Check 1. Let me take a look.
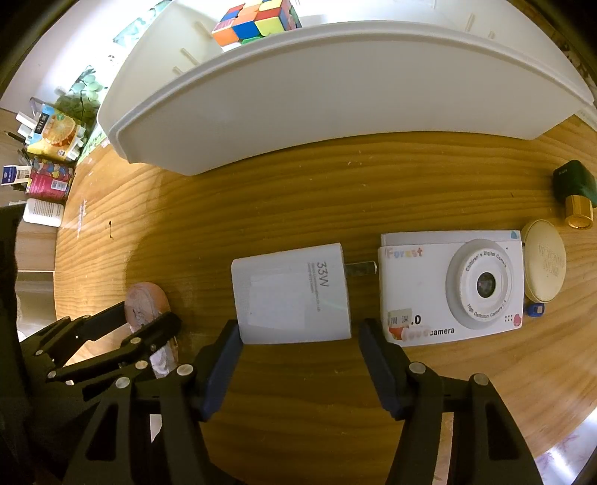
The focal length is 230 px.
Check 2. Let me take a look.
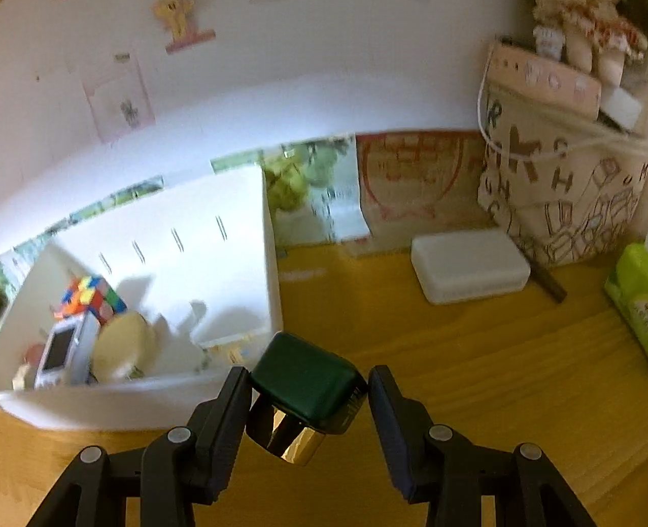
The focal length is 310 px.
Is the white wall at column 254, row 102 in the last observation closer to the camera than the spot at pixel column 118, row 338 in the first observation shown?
No.
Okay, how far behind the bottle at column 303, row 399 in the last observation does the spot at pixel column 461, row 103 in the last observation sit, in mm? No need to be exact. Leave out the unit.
208
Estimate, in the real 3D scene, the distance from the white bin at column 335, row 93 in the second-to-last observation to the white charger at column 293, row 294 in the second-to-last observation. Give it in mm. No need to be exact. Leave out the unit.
94
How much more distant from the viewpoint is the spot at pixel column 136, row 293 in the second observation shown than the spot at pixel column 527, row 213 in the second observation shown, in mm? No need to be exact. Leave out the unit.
51
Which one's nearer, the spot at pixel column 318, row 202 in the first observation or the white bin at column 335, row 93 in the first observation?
white bin at column 335, row 93 in the first observation
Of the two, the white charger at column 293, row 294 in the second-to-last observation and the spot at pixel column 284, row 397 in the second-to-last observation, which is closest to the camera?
white charger at column 293, row 294 in the second-to-last observation
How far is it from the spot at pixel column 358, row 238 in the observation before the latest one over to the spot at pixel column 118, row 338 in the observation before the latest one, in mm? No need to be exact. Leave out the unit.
244
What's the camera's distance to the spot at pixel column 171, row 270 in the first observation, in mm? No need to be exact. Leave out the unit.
156
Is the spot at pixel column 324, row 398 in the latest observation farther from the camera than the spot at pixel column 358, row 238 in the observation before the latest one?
No.
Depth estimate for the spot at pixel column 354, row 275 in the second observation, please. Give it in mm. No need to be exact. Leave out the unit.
306
